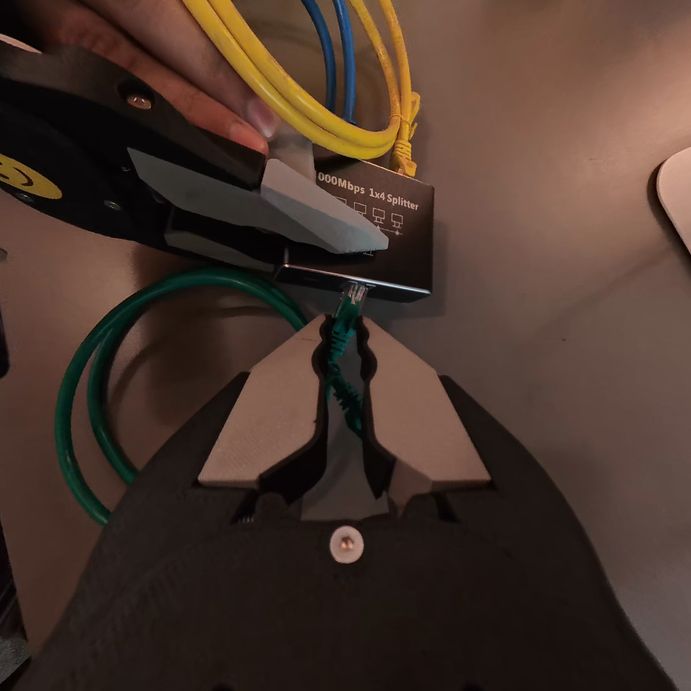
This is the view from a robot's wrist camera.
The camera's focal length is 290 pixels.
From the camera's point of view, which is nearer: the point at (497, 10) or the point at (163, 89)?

the point at (163, 89)

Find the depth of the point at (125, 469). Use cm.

16.4 cm

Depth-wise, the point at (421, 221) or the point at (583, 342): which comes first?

the point at (421, 221)

